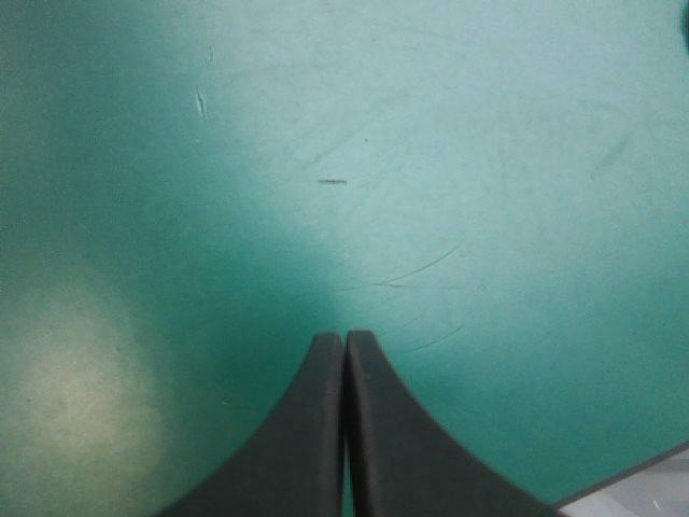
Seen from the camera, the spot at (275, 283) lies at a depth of 6.9 inches.
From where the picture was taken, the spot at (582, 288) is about 7.2 inches away.
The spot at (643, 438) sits 7.2 inches from the camera.
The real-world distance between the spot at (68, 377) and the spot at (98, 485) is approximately 1.4 inches.
